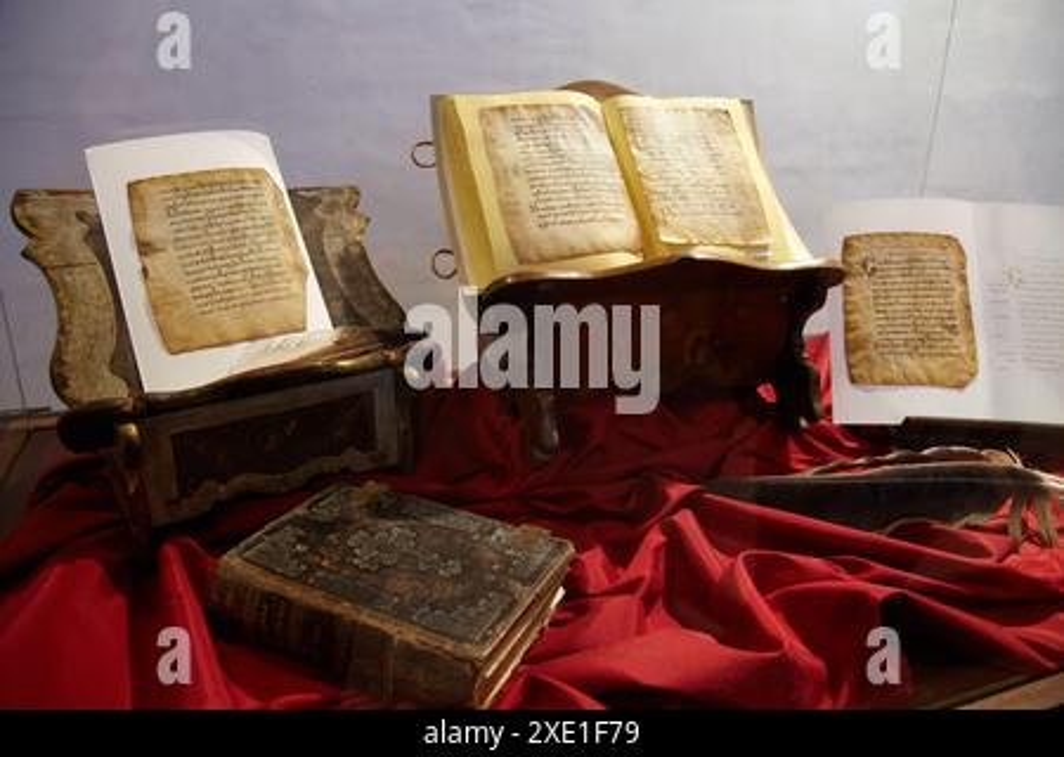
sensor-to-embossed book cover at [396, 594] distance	0.816 meters
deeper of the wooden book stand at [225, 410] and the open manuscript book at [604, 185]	the open manuscript book
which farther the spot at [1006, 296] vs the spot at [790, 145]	the spot at [790, 145]
